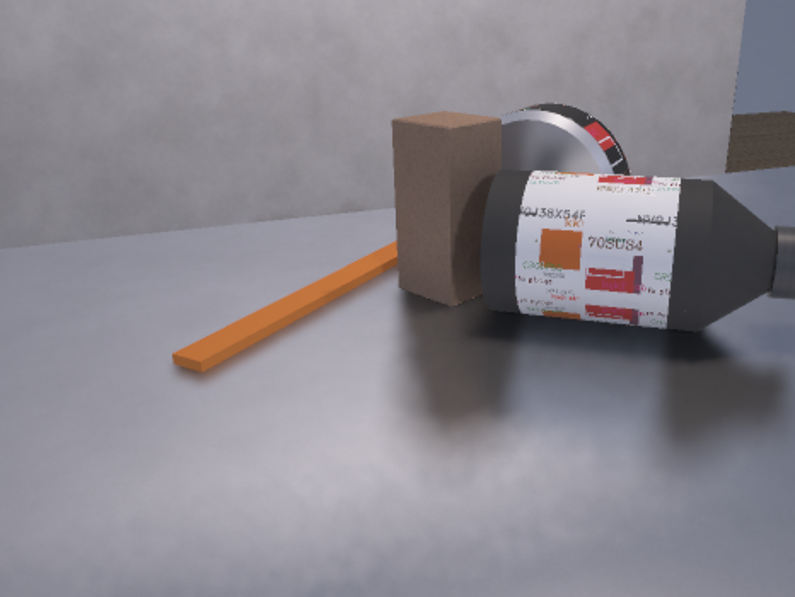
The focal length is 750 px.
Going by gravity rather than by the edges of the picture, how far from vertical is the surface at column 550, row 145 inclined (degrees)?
0
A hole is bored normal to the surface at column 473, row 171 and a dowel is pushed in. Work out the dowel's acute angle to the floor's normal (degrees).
90
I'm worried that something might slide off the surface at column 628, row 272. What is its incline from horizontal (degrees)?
88
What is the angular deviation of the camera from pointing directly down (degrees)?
68
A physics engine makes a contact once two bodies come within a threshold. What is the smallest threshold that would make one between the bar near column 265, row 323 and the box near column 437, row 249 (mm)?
21
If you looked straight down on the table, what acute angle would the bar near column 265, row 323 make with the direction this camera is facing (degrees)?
33
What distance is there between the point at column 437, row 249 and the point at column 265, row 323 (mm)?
84
